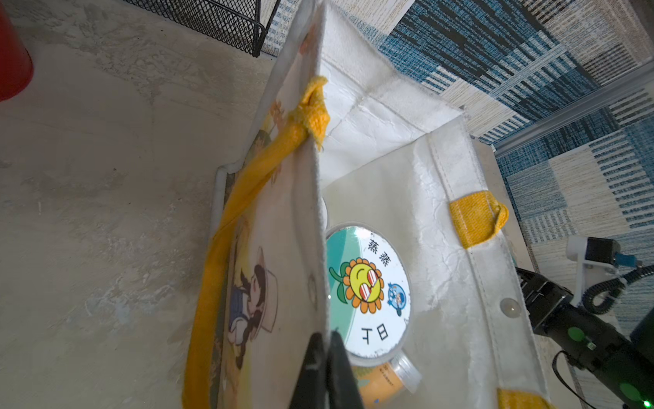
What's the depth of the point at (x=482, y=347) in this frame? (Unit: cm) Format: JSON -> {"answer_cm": 21.7}
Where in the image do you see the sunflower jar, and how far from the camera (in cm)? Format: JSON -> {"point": [369, 292], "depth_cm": 16.5}
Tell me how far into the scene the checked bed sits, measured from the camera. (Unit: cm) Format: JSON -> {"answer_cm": null}
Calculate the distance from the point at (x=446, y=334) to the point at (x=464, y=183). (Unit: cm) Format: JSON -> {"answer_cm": 12.6}
